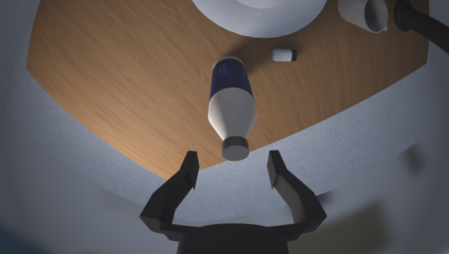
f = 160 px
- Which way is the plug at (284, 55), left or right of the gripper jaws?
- right
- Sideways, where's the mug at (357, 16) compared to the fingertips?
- 8.3 inches right
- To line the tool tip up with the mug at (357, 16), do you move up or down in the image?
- up
